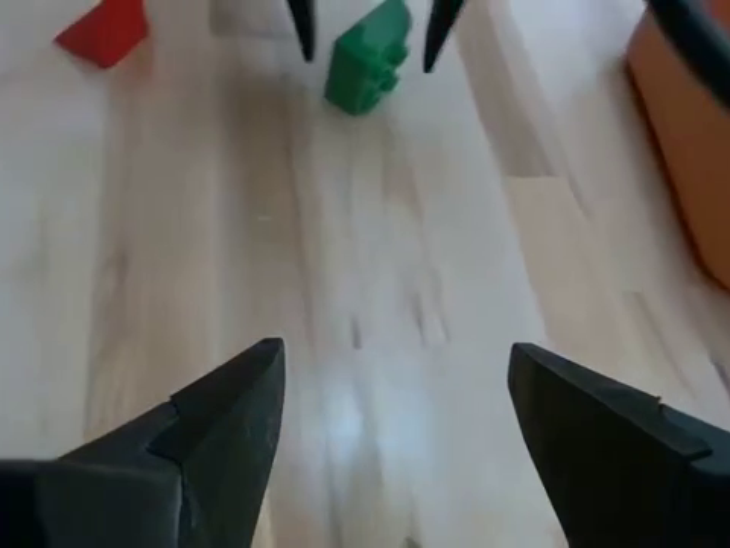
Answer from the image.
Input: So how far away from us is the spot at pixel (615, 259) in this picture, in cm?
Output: Around 23.2 cm.
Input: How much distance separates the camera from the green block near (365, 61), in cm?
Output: Around 20.9 cm.
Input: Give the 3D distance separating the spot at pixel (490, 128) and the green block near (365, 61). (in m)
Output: Around 0.077 m.
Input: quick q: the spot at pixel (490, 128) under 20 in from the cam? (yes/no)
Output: Yes.
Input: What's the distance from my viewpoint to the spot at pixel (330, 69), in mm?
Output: Around 222 mm.
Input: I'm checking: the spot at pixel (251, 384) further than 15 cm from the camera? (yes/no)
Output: No.
